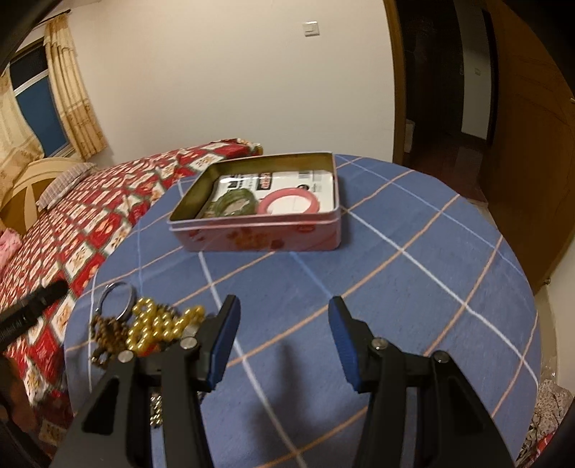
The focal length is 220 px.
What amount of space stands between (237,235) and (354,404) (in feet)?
0.623

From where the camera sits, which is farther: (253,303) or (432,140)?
(432,140)

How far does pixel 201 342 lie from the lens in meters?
0.076

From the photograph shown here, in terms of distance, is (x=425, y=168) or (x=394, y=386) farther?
(x=425, y=168)

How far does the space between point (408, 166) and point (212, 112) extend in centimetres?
158.7

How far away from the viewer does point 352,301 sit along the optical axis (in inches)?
7.00

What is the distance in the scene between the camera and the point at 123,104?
147.8 centimetres

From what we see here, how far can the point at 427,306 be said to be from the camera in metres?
0.154

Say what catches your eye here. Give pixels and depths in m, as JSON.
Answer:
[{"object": "open pink tin", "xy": [251, 240], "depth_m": 0.231}]

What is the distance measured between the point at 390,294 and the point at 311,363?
0.090m

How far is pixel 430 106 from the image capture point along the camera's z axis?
174.0cm

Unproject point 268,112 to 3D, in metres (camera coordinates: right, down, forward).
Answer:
(-0.079, -0.876, 1.256)

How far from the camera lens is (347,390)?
4.92 inches

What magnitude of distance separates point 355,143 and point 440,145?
1506 mm

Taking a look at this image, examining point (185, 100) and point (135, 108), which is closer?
point (185, 100)

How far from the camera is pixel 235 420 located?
120 millimetres

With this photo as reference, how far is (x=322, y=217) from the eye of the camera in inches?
7.78

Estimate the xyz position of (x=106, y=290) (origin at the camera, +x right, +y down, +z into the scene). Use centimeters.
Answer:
(-23.7, 6.1, 22.5)
